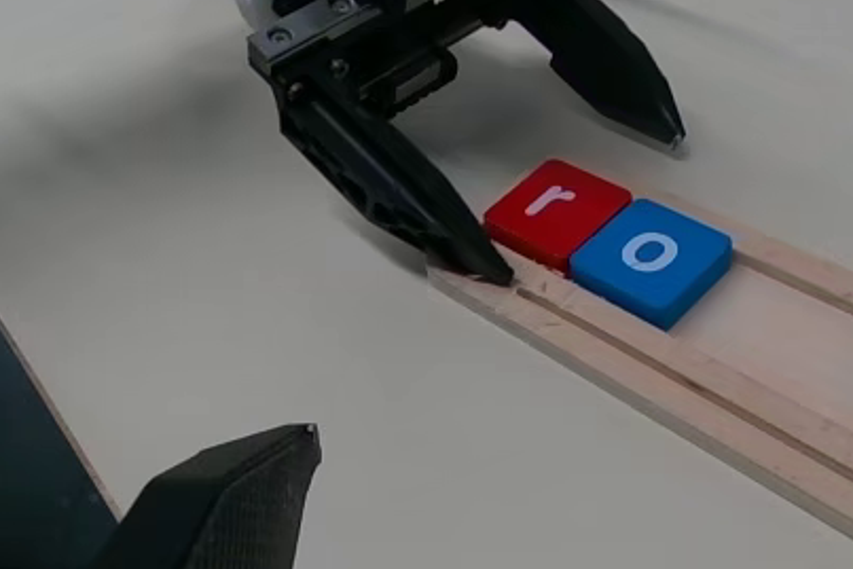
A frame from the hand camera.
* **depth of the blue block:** 21.7 cm
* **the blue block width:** 3.4 cm
